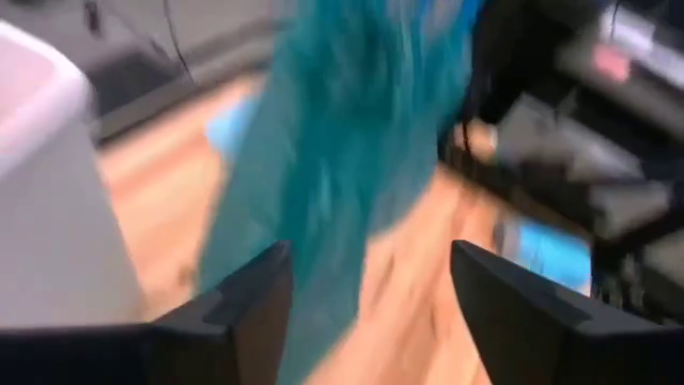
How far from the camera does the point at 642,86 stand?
74.1 centimetres

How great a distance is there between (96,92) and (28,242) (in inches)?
30.63

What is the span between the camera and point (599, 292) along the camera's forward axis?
0.571 m

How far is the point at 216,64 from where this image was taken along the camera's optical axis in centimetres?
181.5

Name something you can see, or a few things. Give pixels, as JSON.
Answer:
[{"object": "bag", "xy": [342, 160]}]

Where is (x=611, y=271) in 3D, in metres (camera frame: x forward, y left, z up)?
(0.581, -0.454, -0.128)

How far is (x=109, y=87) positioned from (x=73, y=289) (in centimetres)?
75.1

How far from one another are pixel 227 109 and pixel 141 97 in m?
0.364

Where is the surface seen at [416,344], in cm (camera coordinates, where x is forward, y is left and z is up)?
(44.3, -9.2, -19.2)

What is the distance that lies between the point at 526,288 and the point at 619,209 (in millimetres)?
705

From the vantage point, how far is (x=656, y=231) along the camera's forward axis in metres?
0.508

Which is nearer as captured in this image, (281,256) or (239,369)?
(239,369)

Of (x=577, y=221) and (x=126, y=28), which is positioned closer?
(x=577, y=221)

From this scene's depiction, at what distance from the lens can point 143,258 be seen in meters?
0.419

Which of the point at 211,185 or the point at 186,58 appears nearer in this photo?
the point at 211,185

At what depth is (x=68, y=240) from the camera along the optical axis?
21.5 cm

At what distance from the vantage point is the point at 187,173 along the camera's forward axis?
1.647 ft

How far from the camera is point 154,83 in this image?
0.852 metres
